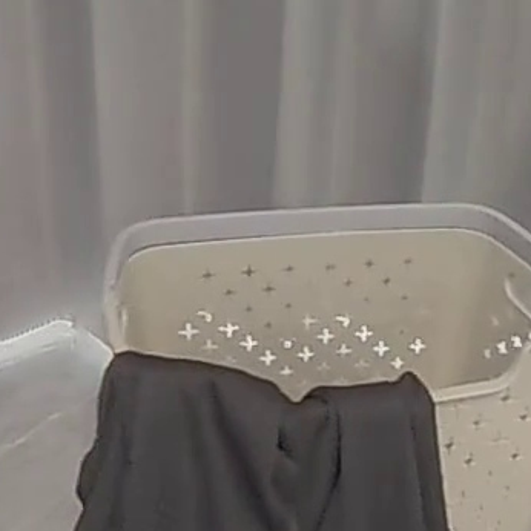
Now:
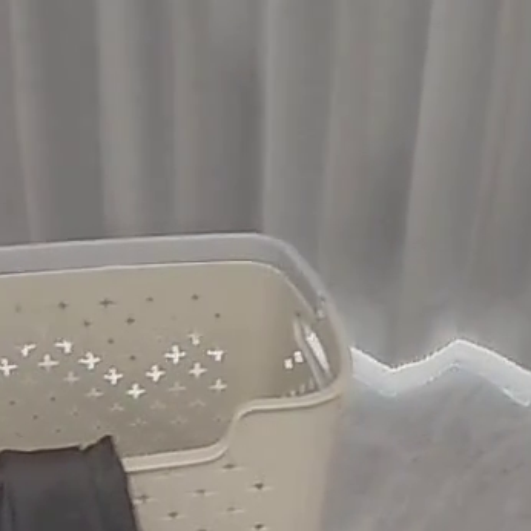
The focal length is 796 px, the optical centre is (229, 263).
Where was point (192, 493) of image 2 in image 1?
[469, 425]
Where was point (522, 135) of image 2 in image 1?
out of view
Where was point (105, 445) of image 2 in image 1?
[410, 380]
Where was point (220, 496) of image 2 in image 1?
[490, 428]
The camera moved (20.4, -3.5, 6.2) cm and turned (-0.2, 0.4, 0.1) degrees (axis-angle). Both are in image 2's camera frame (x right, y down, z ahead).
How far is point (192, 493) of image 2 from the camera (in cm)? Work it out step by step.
Same point in image 1: (469, 425)
Lens distortion: too large to triangulate
Depth by eye ≈ 51.7 cm
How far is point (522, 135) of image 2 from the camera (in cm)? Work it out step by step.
Same point in image 1: out of view, so can't triangulate
Depth by eye ≈ 96.9 cm
